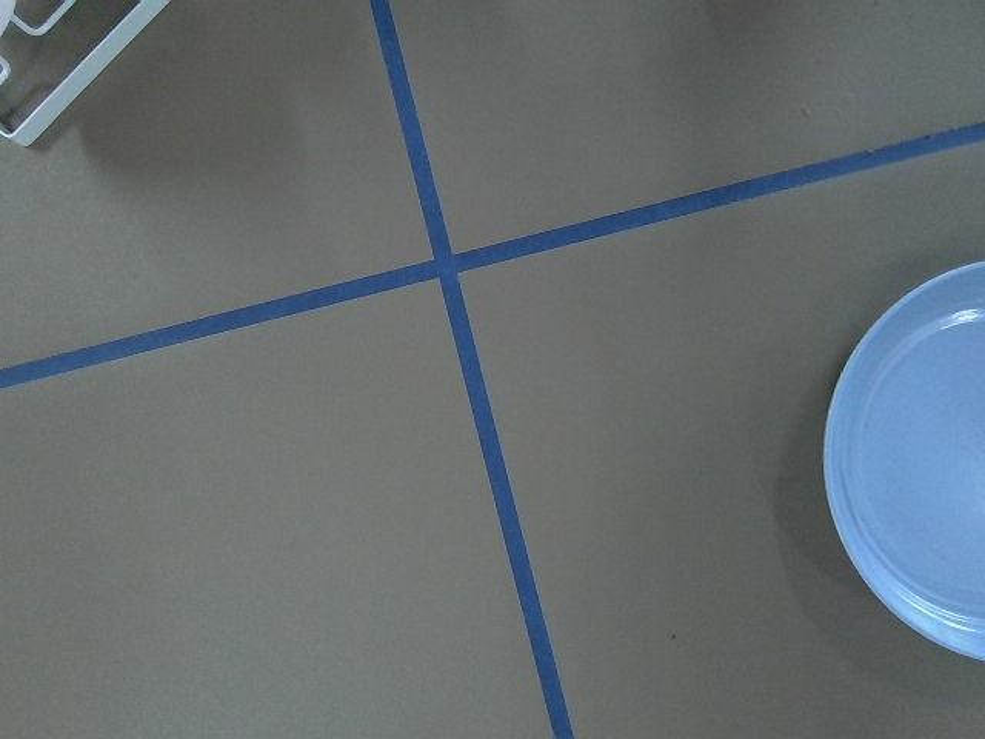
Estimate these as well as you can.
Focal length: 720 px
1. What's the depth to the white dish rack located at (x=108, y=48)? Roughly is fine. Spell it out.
Thirty-eight centimetres
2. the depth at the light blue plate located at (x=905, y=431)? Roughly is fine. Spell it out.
Thirty-seven centimetres
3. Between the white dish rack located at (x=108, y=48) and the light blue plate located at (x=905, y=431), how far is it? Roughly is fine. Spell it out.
Forty-six centimetres
